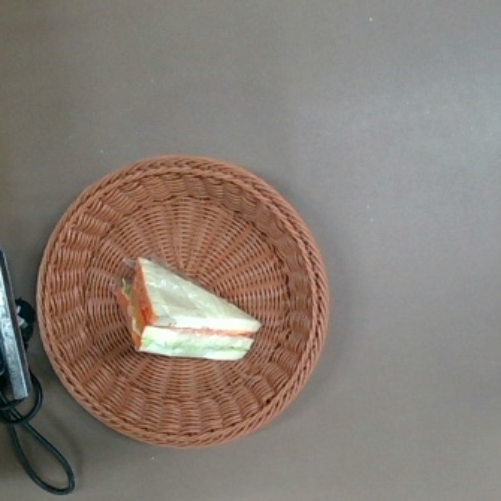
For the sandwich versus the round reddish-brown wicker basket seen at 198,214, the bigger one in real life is the round reddish-brown wicker basket.
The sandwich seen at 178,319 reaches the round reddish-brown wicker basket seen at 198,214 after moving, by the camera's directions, 13 mm right, 110 mm up and 84 mm forward.
